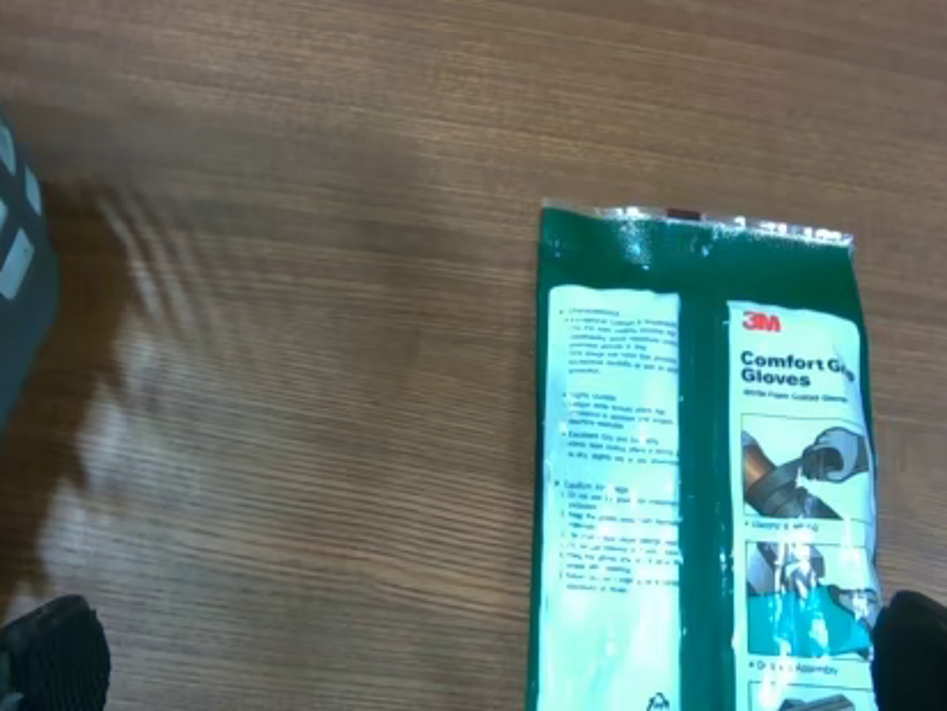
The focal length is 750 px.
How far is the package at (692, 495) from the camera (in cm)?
27.8
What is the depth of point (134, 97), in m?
0.315
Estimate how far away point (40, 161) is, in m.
0.301
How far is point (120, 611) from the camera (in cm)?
25.0
